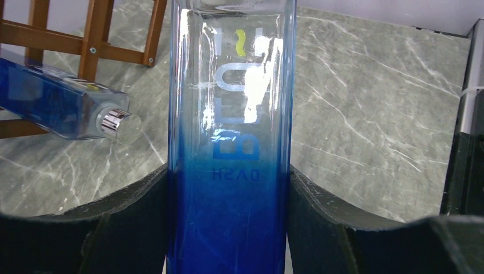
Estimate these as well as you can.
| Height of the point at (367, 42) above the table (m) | 0.000 |
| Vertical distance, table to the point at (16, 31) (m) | 0.142 |
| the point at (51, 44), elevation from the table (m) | 0.113 |
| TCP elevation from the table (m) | 0.129 |
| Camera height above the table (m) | 0.259 |
